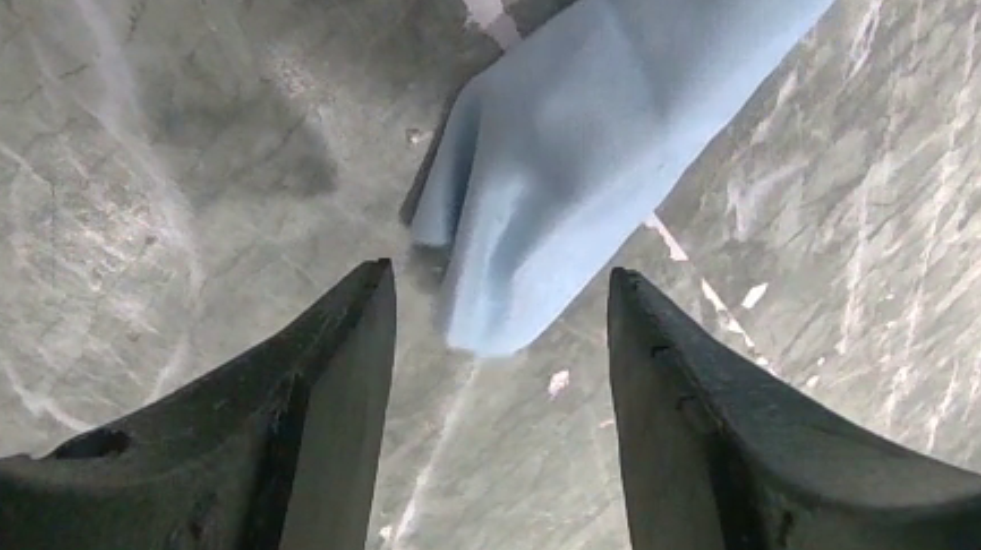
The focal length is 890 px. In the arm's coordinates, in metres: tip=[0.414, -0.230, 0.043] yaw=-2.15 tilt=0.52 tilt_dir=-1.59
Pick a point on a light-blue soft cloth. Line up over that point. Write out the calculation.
Light-blue soft cloth: pixel (578, 132)
Going straight down, the gripper lands at: (463, 211)
Offset right in the picture ≈ 0.020 m
Offset up in the picture ≈ 0.015 m
Picture right, in the arm's axes = (cos(yaw), sin(yaw)) = (cos(-2.15), sin(-2.15)) = (-0.547, -0.837)
Picture up, in the arm's axes = (-sin(yaw), cos(yaw)) = (0.837, -0.547)
Move = offset right · picture right + offset up · picture up = 0.020 · (-0.547, -0.837) + 0.015 · (0.837, -0.547) = (0.002, -0.025) m
Target = tip + move = (0.414, -0.230) + (0.002, -0.025) = (0.416, -0.255) m
Distance to move = √(0.002² + (-0.025)²) = 0.025 m
Lined up to begin with (within 0.02 m)? 0.025 ≥ 0.02, so no
